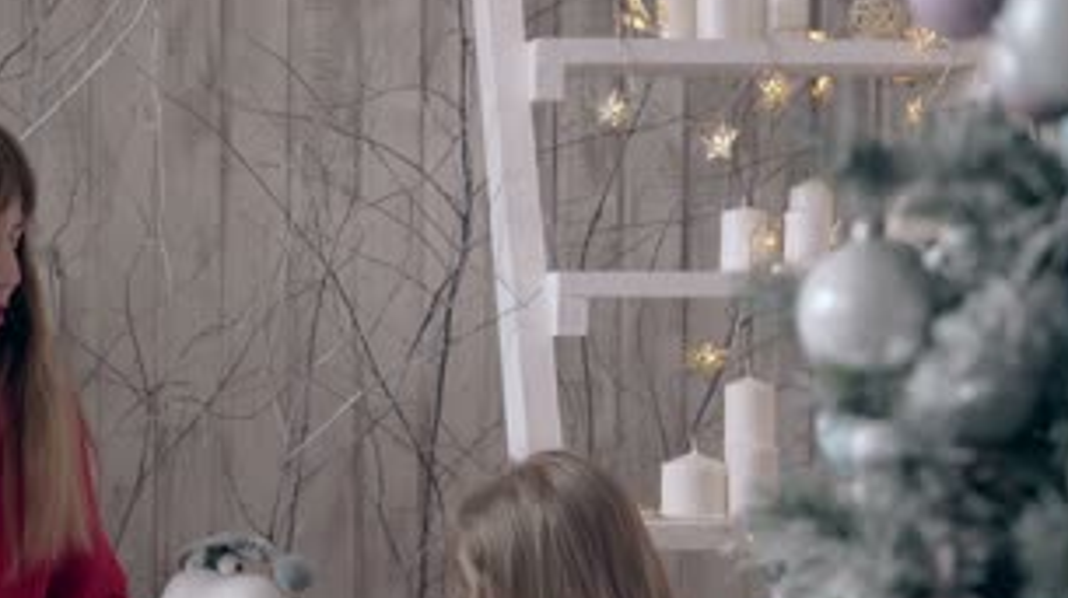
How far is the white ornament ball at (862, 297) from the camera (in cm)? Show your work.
Opposite edges: (795, 305), (930, 305)
True size ≈ 7.1 cm
Size in pixels = 930 - 795 = 135 px
Focal length ≈ 2660 px
Distance = focal length * true size / size in pixels = 2660 * 7.1 / 135 = 139.9 cm
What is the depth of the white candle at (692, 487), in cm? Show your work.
Opposite edges: (692, 447), (692, 518)
True size ≈ 8.6 cm
Size in pixels = 518 - 447 = 71 px
Distance = focal length * true size / size in pixels = 2660 * 8.6 / 71 = 322.2 cm
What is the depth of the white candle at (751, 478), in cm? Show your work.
Opposite edges: (744, 449), (744, 514)
True size ≈ 7.9 cm
Size in pixels = 514 - 449 = 65 px
Distance = focal length * true size / size in pixels = 2660 * 7.9 / 65 = 323.3 cm
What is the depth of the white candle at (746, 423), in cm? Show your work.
Opposite edges: (743, 376), (743, 453)
True size ≈ 9.2 cm
Size in pixels = 453 - 376 = 77 px
Distance = focal length * true size / size in pixels = 2660 * 9.2 / 77 = 317.8 cm
